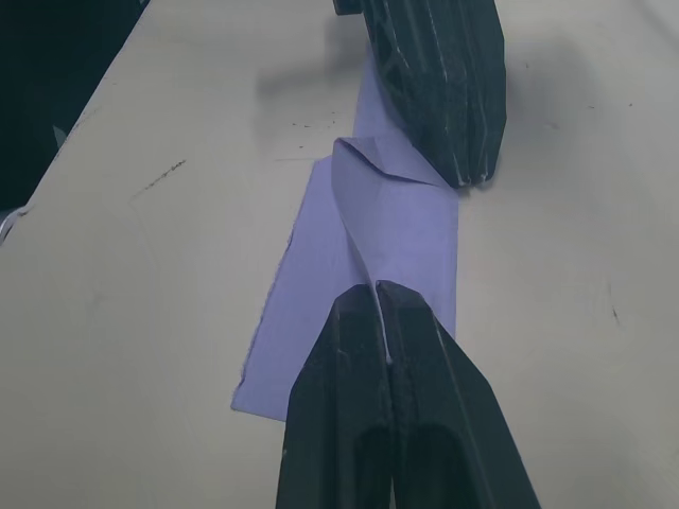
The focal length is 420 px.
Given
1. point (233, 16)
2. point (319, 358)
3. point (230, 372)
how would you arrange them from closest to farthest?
point (319, 358), point (230, 372), point (233, 16)

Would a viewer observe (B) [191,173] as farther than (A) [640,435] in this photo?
Yes

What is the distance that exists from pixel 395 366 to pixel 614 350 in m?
0.057

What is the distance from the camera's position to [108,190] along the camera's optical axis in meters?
0.120

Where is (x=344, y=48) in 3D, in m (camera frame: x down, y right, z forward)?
(-0.073, 0.002, 0.148)

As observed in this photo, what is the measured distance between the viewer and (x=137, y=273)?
106mm

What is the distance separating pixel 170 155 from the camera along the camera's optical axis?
12.5cm

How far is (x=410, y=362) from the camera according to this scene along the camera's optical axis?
2.62 inches

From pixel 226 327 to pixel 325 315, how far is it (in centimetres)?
2.4

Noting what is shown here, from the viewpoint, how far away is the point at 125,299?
102 mm

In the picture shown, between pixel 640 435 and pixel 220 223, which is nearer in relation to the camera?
pixel 640 435

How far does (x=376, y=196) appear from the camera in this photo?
119 mm

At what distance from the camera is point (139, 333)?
9.7cm

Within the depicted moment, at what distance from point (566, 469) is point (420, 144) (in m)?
0.088

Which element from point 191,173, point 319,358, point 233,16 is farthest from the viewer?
point 233,16

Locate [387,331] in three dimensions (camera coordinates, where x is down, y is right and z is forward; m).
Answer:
(0.014, 0.008, 0.073)

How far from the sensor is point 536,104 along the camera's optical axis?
0.129 m

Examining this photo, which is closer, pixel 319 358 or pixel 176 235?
pixel 319 358

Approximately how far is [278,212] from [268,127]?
0.105ft

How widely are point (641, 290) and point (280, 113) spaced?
0.365 feet

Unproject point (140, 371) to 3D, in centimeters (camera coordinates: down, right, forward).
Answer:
(2.7, -4.5, 9.3)

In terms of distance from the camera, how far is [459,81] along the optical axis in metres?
0.110

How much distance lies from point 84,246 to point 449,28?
0.113 metres
